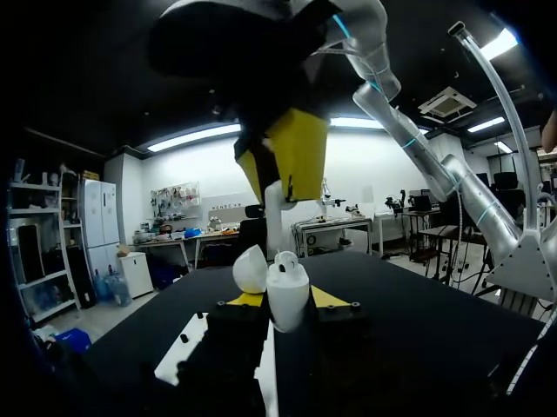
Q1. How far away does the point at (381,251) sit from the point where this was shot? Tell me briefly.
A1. About 284 centimeters.

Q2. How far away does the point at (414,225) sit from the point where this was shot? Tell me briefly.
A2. About 292 centimeters.

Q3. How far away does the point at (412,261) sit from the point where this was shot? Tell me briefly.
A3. About 232 centimeters.

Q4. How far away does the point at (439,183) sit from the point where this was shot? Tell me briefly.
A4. About 46 centimeters.

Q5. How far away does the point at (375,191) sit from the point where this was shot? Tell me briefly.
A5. About 321 centimeters.

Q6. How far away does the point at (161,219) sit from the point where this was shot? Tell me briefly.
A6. About 292 centimeters.

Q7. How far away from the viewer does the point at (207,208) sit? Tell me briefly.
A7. 301 centimeters.

